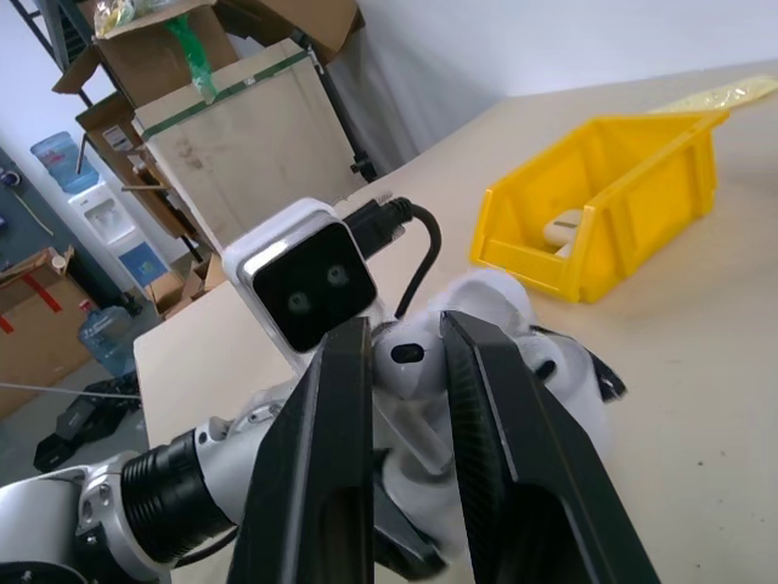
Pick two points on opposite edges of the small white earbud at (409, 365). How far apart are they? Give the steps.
Real size: about 1.5 cm
Endpoints: (409, 324), (409, 399)
Size in pixels = 399 - 324 = 75 px
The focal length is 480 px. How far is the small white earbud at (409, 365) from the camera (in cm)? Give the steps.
Depth = focal length * real size / size in pixels = 480 * 1.5 / 75 = 9.6 cm
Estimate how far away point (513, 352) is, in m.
0.077
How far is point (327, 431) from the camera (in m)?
0.064
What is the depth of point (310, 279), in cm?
17.9
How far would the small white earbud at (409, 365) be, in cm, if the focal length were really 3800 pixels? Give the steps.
Depth = focal length * real size / size in pixels = 3800 * 1.5 / 75 = 76.0 cm
